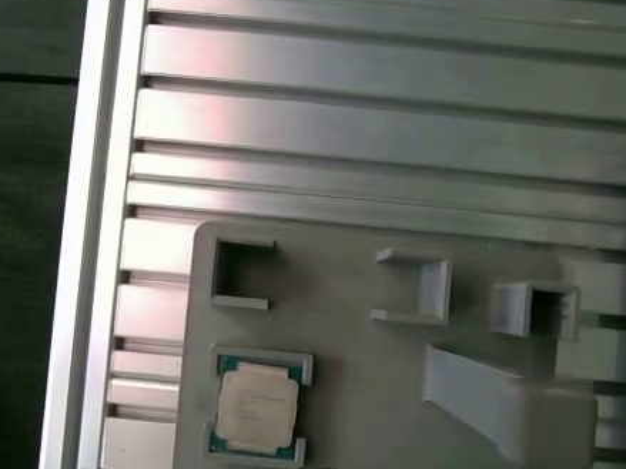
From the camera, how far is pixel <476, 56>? About 35.9 centimeters.
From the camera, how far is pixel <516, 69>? About 36.0 centimeters.
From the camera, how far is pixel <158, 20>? About 35.0 centimeters.
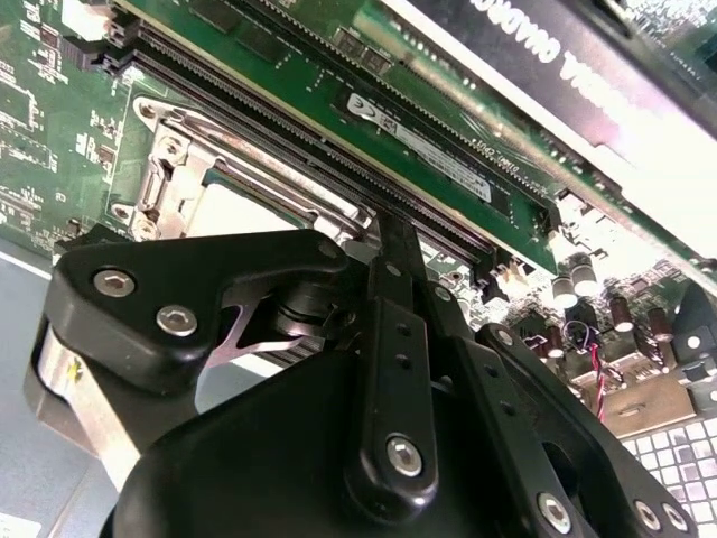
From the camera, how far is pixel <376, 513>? About 5.9 centimeters.
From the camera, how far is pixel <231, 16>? About 10.6 centimeters.
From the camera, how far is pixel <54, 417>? About 8.1 centimeters.
